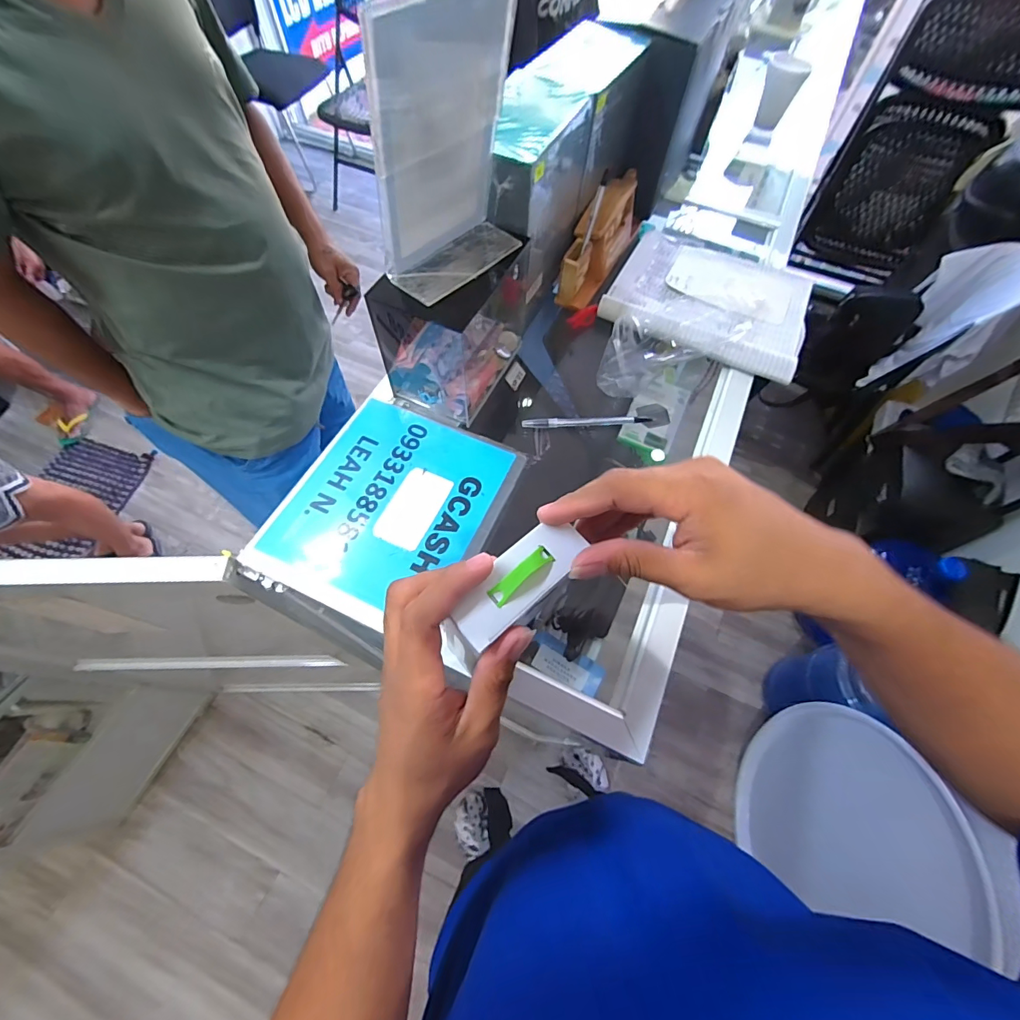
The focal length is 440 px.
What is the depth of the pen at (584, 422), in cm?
50.8
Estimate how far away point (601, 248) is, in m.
0.57
